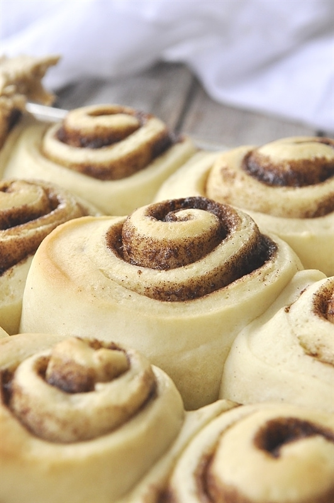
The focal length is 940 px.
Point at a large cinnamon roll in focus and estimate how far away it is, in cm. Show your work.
Location: (160, 284)
Opposite edges: (26, 284), (289, 280)
Size in pixels = √((289 - 26)² + (284 - 280)²) = 263 px
True size ≈ 8.5 cm
Depth = focal length × true size / size in pixels = 940 × 8.5 / 263 = 30.4 cm
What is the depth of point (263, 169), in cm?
36.3
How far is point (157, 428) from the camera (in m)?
0.26
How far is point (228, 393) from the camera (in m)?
0.29
